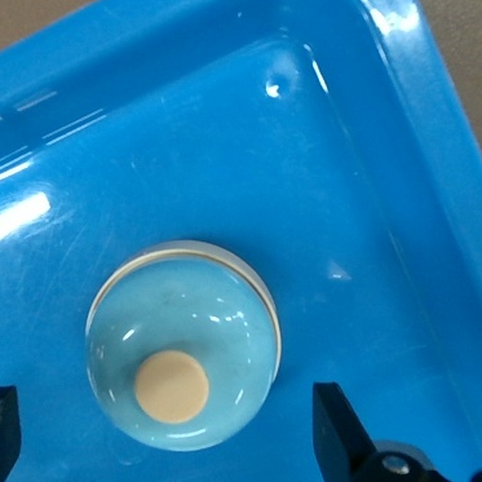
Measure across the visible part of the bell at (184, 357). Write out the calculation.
Physical size ≈ 6.2 cm
Opposite edges: (178, 242), (189, 450)
Size in the image = √((189 − 178)² + (450 − 242)²) = 208 px
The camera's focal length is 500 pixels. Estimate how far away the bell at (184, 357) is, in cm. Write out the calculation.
Distance from the camera = focal length × physical size ÷ size in the image = 500 × 6.2 ÷ 208 = 14.9 cm
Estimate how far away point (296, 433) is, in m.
0.18
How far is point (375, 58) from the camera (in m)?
0.14
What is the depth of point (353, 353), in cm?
17.1
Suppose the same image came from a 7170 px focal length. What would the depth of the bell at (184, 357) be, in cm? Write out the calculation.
Distance from the camera = focal length × physical size ÷ size in the image = 7170 × 6.2 ÷ 208 = 213.7 cm
